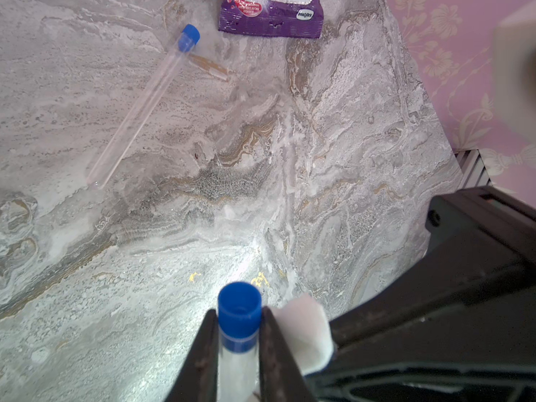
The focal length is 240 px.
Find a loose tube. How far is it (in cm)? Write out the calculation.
Pixel: (139, 111)
Edges: (91, 188), (195, 28)
Span in pixels = √((195 − 91)² + (188 − 28)²) = 191 px
True span ≈ 16.1 cm
Depth = focal length × true span / span in pixels = 240 × 16.1 / 191 = 20.2 cm
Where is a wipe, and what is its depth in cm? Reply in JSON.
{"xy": [302, 332], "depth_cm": 8.0}
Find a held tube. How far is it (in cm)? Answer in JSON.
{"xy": [238, 347], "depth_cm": 8.6}
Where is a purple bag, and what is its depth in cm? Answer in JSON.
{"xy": [271, 6], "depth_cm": 25.2}
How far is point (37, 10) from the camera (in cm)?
18.5
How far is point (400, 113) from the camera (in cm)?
37.9
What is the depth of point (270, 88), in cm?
27.5
